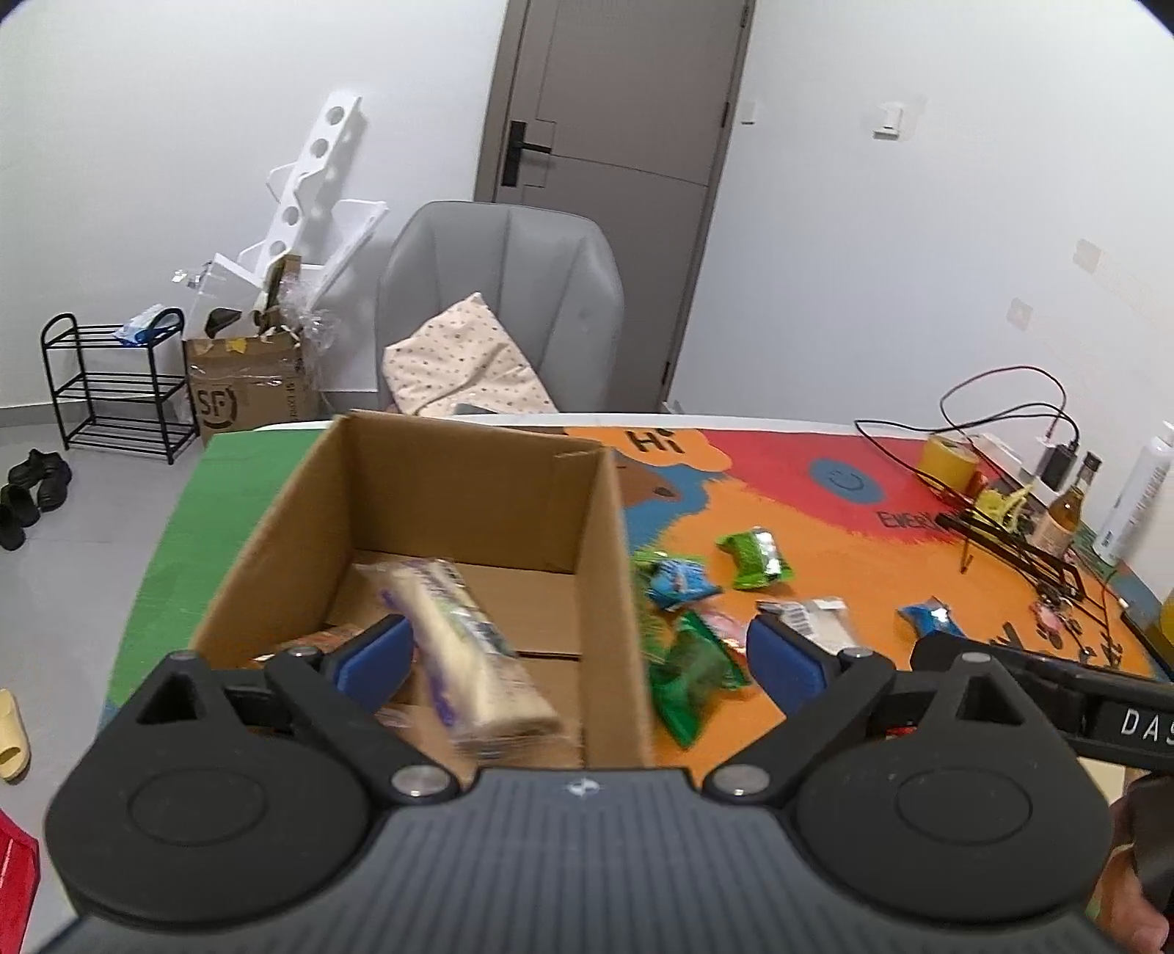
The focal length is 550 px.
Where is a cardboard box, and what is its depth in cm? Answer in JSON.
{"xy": [246, 382], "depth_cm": 144.5}
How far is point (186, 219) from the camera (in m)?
1.327
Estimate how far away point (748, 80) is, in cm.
151.5
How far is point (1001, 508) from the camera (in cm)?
50.8
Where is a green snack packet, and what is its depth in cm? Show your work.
Pixel: (756, 555)
Opposite edges: (745, 531), (766, 586)
Size in pixels = √((766 − 745)² + (586 − 531)²) = 59 px
Real size ≈ 4.3 cm
Depth = focal length × real size / size in pixels = 550 × 4.3 / 59 = 40.1 cm
